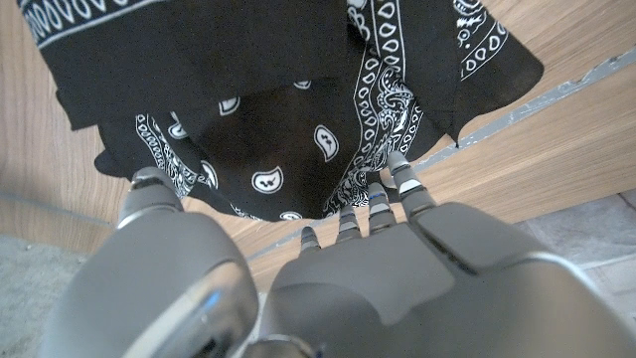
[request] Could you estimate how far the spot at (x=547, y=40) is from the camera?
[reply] Looks like 18.1cm.
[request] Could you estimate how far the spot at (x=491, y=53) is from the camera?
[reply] Looks like 18.5cm.
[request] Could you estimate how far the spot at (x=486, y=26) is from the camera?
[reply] Looks like 17.1cm.
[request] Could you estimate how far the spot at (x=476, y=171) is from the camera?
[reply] Looks like 30.4cm.
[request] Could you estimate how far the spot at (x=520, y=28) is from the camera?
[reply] Looks like 17.5cm.
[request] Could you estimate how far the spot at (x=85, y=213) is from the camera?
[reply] Looks like 40.6cm.
